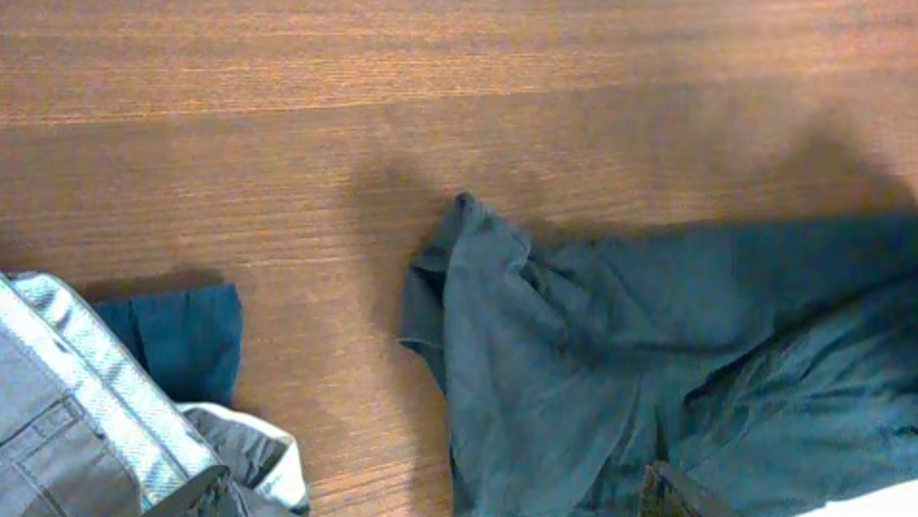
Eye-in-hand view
<question>Would moving the gripper to the right take it away from the grey garment at pixel x=12, y=439? Yes or no?</question>
<answer>yes</answer>
<question>In the photo, does the grey garment at pixel x=12, y=439 lie right or left of the dark cloth at pixel x=179, y=325?</question>
<answer>left</answer>
<question>If someone slid the grey garment at pixel x=12, y=439 over to the dark cloth at pixel x=179, y=325, would it travel up or down in the frame?</question>
<answer>up</answer>
